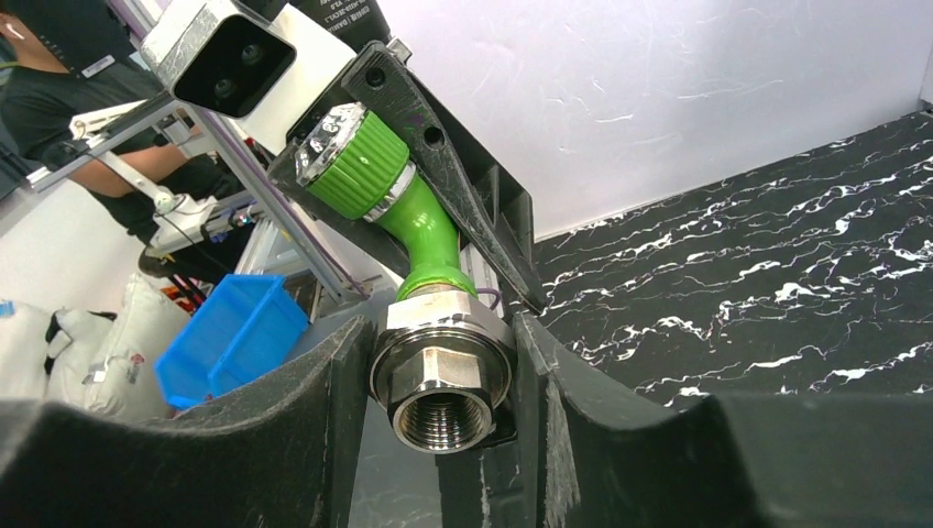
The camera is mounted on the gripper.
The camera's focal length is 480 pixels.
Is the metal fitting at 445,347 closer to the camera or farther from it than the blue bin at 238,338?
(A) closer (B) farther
A
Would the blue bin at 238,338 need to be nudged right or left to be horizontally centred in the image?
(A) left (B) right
B
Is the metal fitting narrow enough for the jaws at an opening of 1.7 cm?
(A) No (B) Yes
A
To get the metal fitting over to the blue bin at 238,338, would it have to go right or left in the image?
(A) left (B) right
A
